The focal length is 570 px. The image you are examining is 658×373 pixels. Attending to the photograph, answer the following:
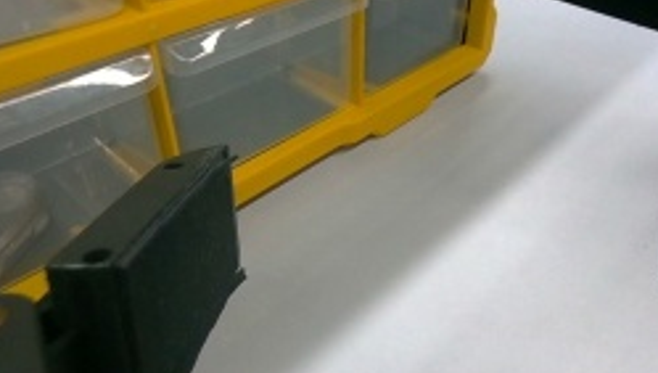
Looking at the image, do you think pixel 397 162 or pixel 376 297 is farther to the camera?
pixel 397 162

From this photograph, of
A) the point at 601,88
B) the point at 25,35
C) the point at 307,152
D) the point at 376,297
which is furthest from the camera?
the point at 601,88

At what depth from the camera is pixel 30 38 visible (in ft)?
0.668

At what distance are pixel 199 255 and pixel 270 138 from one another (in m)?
0.226

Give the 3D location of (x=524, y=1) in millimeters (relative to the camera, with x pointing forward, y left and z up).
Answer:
(530, -192, 182)

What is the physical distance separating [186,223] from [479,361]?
0.187m

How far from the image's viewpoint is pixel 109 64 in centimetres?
22.0

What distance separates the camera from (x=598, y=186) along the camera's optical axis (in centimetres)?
31.9

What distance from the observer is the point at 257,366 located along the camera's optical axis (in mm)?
241

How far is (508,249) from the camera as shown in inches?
11.16

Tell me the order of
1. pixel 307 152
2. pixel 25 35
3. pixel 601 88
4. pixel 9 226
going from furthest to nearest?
pixel 601 88, pixel 307 152, pixel 9 226, pixel 25 35

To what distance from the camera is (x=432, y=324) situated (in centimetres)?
25.2

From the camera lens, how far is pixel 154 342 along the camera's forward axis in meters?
0.076

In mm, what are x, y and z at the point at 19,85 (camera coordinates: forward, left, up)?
(200, 101, 34)

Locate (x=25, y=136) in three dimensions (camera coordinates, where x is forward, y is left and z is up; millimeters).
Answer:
(207, 102, 18)

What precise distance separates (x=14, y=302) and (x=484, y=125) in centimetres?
33.6

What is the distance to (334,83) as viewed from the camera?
0.327 metres

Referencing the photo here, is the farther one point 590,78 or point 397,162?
point 590,78

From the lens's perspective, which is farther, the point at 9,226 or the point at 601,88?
the point at 601,88

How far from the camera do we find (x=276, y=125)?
310mm

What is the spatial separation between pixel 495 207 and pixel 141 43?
194mm

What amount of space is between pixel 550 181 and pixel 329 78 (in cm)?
14.2

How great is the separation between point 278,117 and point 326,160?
0.049m
